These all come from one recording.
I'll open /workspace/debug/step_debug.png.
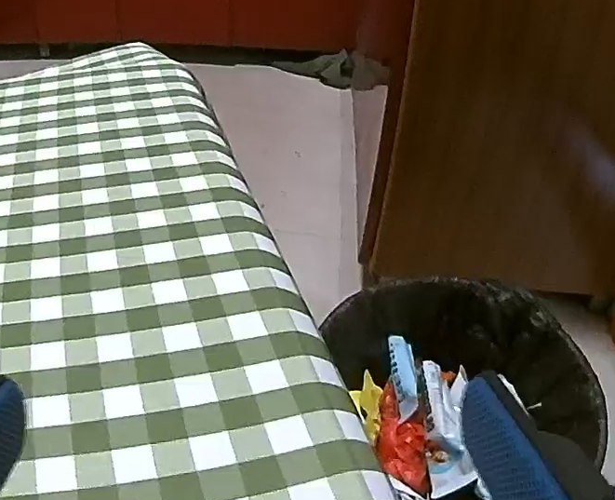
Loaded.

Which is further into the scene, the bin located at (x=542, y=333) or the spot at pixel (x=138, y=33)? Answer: The spot at pixel (x=138, y=33).
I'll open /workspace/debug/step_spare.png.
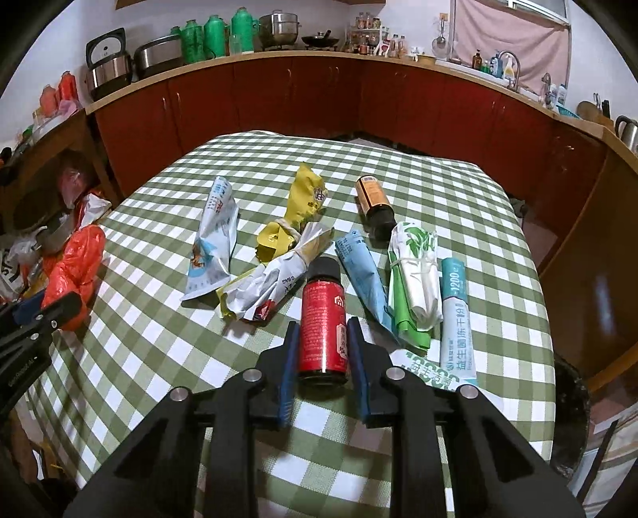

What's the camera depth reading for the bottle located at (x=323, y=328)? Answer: 110 mm.
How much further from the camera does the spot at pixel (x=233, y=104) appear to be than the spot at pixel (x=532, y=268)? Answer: 811 mm.
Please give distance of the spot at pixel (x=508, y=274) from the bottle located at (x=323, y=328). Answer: 170 mm.
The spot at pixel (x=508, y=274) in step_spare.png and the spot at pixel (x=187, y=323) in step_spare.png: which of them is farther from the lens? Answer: The spot at pixel (x=508, y=274) in step_spare.png.
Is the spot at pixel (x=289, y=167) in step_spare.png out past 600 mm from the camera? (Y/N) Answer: N.
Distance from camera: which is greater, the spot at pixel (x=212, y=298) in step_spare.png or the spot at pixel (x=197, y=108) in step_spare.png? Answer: The spot at pixel (x=197, y=108) in step_spare.png.
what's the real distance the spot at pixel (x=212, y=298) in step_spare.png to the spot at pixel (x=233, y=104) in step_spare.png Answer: 1249 mm.
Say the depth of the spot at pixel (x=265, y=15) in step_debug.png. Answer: 1786 mm.
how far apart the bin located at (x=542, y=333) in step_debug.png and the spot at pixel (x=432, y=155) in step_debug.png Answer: 488 mm.
